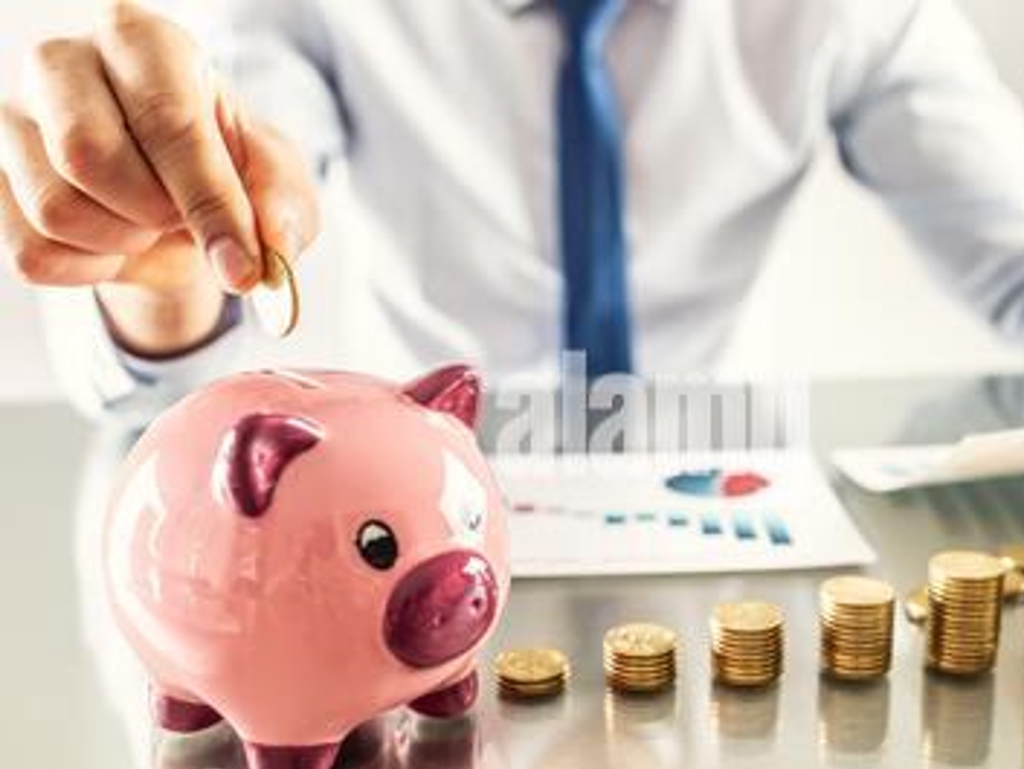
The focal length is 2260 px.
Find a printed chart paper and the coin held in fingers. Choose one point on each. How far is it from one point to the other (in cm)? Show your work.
Printed chart paper: at (674, 515), depth ≈ 83.0 cm
Coin held in fingers: at (277, 297), depth ≈ 64.5 cm
Difference across the image ≈ 13.3 cm
Depth difference = 83.0 - 64.5 = 18.5 cm
Distance = sqrt(difference across the image^2 + depth difference^2) = sqrt(13.3^2 + 18.5^2) = 22.8 cm
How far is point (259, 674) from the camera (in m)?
0.602
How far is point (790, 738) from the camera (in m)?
0.663
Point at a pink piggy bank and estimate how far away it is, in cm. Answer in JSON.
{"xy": [308, 558], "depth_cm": 59.3}
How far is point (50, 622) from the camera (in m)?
0.740
